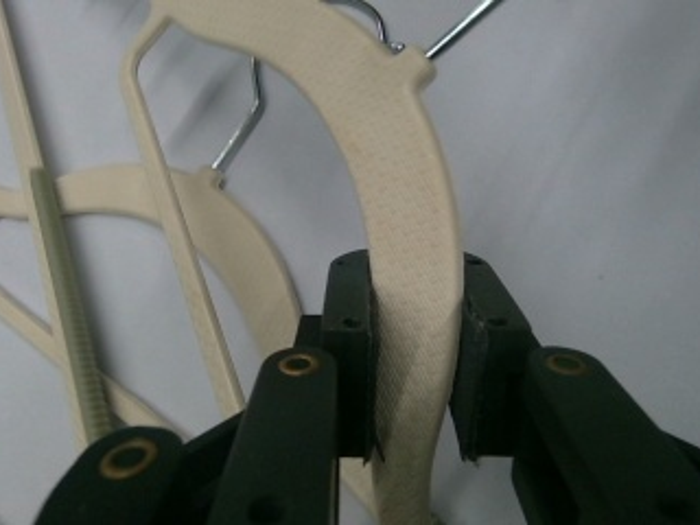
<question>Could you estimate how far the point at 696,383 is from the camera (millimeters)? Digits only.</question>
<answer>106</answer>
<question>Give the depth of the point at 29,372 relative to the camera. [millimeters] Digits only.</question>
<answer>149</answer>
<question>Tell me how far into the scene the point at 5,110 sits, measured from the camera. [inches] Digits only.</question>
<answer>7.4</answer>
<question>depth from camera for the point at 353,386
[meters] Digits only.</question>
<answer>0.074</answer>
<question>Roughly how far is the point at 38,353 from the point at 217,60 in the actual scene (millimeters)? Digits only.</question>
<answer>115</answer>
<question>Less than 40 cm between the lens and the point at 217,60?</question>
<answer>Yes</answer>
